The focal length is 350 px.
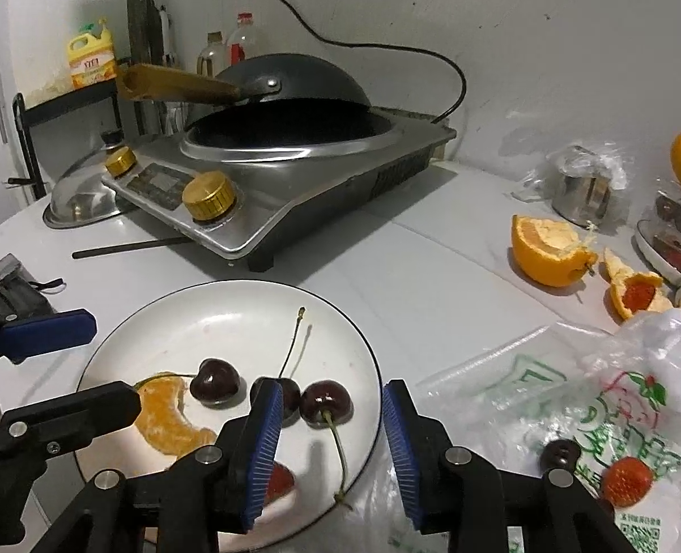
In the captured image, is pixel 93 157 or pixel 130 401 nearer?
pixel 130 401

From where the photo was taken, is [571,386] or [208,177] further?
[208,177]

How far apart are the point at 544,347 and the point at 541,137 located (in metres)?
0.456

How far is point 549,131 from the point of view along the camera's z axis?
1.509 ft

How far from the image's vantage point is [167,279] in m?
0.305

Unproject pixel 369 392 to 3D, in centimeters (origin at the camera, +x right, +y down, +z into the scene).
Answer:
(1.6, 6.2, 17.9)

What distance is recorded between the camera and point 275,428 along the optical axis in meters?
0.098

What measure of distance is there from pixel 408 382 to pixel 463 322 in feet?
0.254

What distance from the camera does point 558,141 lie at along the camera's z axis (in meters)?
0.459

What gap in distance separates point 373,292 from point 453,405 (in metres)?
0.136

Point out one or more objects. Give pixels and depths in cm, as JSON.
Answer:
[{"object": "dark cherry", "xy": [561, 454], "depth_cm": 15.1}, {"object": "small steel pot", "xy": [583, 192], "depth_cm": 38.6}, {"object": "crumpled plastic bag", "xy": [620, 409], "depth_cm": 16.0}]

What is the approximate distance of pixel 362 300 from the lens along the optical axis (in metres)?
0.283

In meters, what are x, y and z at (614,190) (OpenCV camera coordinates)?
(0.355, -0.117, 0.340)

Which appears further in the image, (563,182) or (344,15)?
(344,15)

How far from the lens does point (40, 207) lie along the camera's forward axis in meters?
0.494

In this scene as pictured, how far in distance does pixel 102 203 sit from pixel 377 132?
0.436 metres

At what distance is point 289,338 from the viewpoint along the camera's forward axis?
9.10 inches

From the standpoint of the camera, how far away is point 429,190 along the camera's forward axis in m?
0.469
